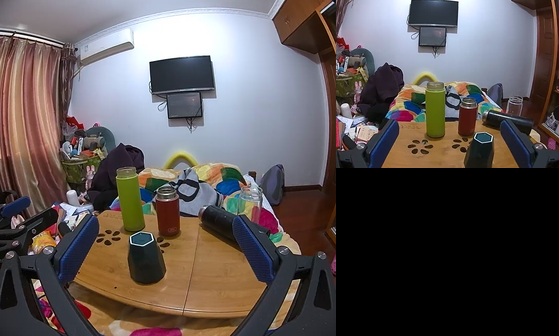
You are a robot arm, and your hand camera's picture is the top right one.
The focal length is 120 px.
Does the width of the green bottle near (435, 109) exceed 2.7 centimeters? Yep.
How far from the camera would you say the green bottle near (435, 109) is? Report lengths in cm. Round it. 37 centimeters.
